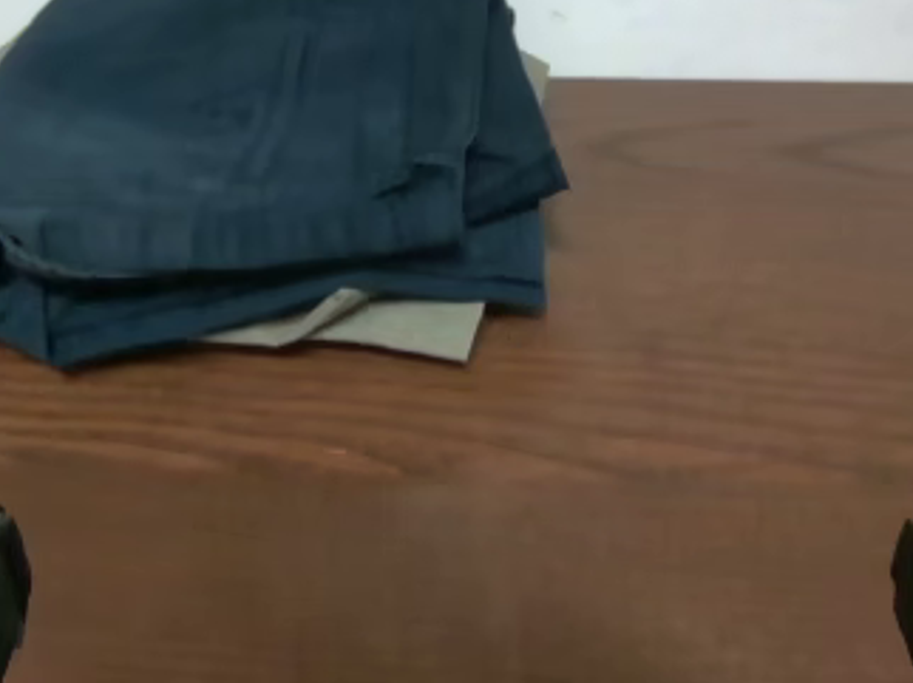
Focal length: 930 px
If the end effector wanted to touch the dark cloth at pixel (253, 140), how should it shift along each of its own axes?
Left 9.5 centimeters, then down 7.7 centimeters, then forward 31.8 centimeters.
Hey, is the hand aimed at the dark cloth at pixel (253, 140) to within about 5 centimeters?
No.
